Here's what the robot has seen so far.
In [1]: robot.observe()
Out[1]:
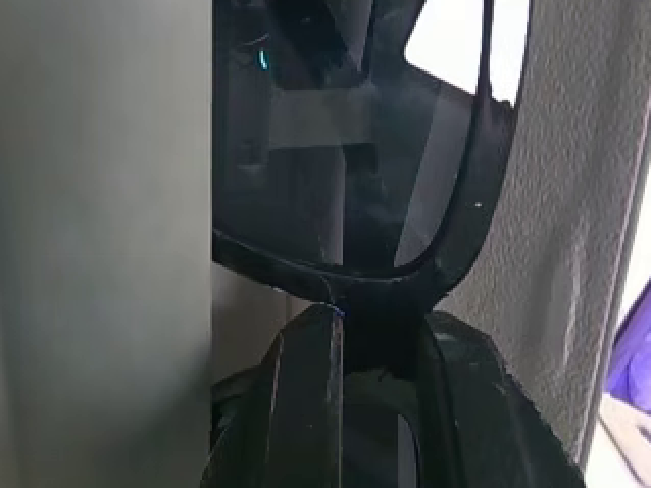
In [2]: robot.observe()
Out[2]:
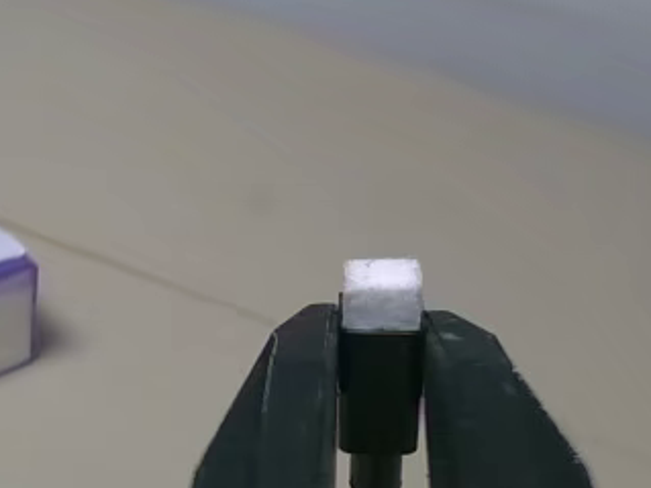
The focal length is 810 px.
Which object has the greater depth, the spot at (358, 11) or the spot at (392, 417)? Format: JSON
{"value": "spot at (358, 11)"}
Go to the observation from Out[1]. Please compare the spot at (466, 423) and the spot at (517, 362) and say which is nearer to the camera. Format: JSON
{"value": "spot at (466, 423)"}
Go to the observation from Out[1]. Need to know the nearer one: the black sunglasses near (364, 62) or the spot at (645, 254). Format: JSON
{"value": "black sunglasses near (364, 62)"}
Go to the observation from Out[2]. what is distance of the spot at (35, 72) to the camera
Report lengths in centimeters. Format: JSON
{"value_cm": 73.6}
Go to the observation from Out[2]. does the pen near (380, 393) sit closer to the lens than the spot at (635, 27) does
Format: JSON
{"value": true}
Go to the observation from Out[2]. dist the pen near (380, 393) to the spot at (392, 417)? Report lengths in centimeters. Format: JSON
{"value_cm": 0.5}
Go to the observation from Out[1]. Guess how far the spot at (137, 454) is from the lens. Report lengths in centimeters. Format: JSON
{"value_cm": 10.6}
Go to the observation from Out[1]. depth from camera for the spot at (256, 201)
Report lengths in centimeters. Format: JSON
{"value_cm": 11.3}
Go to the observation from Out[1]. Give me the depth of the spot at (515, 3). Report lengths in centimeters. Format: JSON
{"value_cm": 11.2}
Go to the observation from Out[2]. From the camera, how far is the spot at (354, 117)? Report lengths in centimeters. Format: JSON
{"value_cm": 82.1}
